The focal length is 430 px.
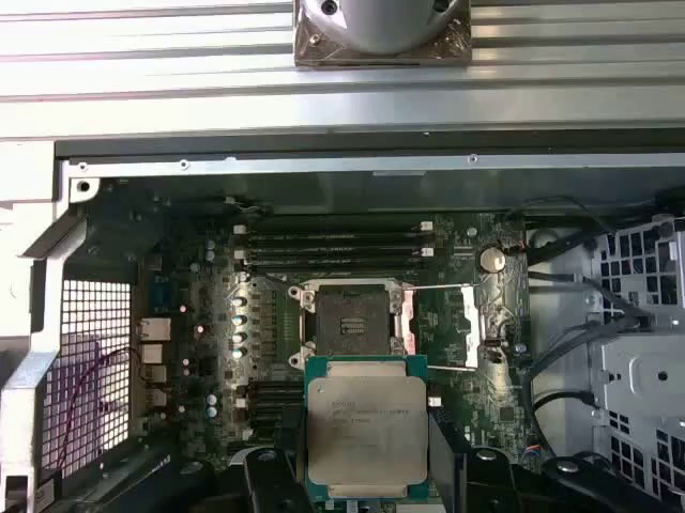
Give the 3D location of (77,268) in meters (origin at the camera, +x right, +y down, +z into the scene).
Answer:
(-0.157, 0.004, 0.251)

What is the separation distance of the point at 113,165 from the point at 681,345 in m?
0.337

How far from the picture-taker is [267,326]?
0.341 metres

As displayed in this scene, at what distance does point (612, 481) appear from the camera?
99mm

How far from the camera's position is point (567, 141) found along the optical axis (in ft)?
0.654

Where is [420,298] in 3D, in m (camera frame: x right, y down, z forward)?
(0.065, 0.030, 0.344)

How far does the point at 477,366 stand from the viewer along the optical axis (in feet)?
1.104

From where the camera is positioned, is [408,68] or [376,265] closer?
[376,265]

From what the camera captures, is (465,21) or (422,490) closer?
(422,490)

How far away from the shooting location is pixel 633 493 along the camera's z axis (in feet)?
0.310

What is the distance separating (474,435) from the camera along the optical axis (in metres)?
0.335

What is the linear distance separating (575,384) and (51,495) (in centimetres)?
36.6

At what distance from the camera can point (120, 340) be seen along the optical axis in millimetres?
298

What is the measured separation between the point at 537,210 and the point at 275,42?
0.896ft

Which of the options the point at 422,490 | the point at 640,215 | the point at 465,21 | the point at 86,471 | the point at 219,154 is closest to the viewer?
the point at 422,490

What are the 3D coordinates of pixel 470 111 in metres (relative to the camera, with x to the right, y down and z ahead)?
(0.115, -0.132, 0.372)

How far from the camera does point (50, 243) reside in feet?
0.700

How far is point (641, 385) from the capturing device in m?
0.255

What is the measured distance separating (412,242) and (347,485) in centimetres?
22.2

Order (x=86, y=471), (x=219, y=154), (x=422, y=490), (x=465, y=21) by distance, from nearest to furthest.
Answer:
(x=422, y=490)
(x=219, y=154)
(x=86, y=471)
(x=465, y=21)

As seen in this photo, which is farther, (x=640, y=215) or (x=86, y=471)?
(x=640, y=215)

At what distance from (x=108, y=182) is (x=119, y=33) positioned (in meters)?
0.247

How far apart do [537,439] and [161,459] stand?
287 millimetres
